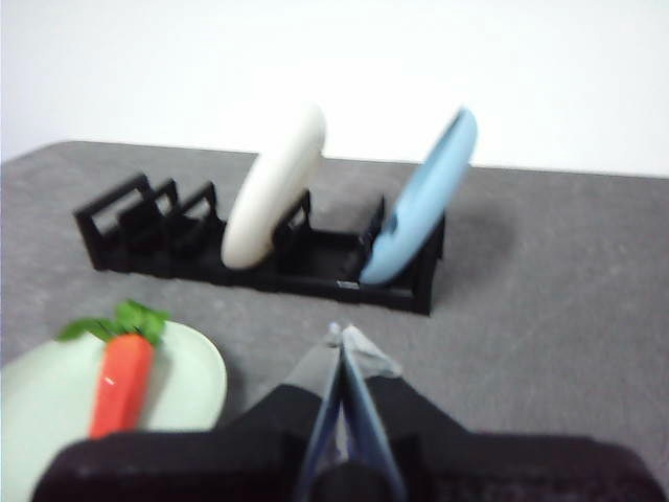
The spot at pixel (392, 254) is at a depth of 42 cm.
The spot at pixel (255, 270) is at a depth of 50 cm.
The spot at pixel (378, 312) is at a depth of 47 cm.
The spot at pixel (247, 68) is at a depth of 81 cm.
